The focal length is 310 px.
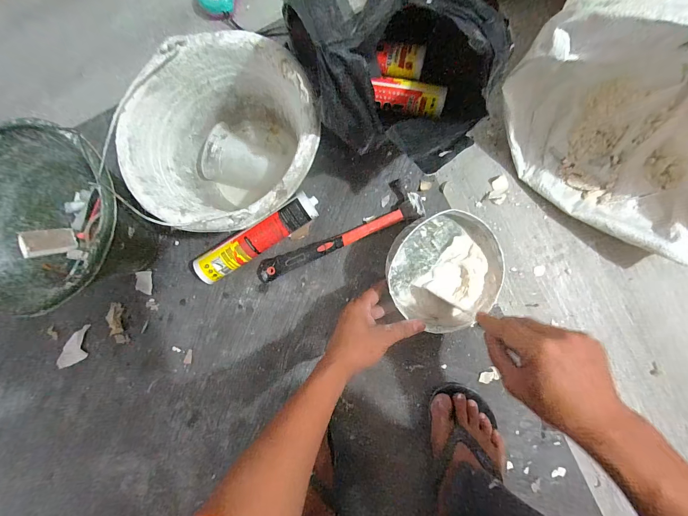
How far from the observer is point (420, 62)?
466 millimetres

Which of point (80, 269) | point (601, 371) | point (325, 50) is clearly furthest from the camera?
point (80, 269)

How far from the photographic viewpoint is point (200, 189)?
484 mm

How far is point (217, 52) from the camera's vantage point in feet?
1.264

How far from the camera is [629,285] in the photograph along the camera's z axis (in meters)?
0.483

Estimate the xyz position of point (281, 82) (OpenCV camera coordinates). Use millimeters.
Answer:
(-83, -232, 405)

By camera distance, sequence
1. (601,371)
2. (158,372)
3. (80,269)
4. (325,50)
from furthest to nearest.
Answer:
(158,372) → (80,269) → (601,371) → (325,50)

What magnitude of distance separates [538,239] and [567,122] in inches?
7.43

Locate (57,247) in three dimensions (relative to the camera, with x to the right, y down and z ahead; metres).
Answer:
(-0.461, -0.017, 0.492)

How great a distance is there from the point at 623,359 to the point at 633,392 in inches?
1.93

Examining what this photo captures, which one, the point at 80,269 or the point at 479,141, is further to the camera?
the point at 479,141

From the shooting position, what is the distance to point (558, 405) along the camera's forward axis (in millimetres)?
281

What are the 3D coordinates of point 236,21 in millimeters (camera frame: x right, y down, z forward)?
(-188, -412, 533)

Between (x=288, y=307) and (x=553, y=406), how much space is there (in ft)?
1.254

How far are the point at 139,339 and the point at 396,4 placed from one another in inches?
24.90

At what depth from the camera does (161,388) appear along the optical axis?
544 mm

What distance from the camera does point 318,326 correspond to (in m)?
0.521

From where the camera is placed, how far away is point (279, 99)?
0.447m

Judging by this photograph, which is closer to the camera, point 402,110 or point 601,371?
point 601,371

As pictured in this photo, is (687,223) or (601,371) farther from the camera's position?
(687,223)

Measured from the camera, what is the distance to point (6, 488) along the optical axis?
22.25 inches

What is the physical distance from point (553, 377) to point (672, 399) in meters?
0.375

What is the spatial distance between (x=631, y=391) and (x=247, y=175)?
2.226ft
